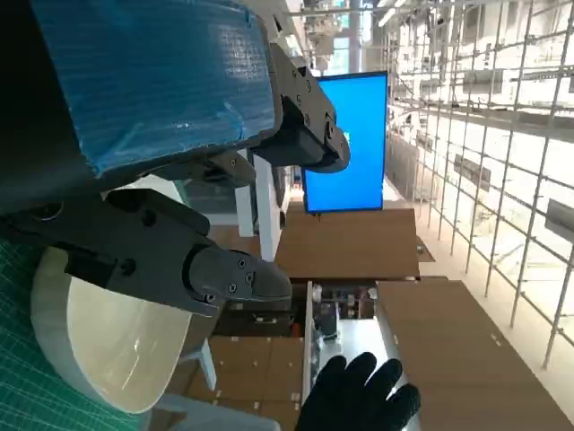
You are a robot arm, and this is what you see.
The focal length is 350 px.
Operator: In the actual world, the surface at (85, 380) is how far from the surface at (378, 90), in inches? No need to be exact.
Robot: 58 inches
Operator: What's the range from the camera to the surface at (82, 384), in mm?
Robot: 279 millimetres
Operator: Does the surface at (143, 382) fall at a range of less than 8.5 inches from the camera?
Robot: no
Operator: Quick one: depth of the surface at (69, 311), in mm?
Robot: 258 millimetres
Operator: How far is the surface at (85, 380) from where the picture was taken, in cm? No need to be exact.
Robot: 27 centimetres
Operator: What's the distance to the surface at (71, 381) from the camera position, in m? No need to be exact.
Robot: 0.28 metres
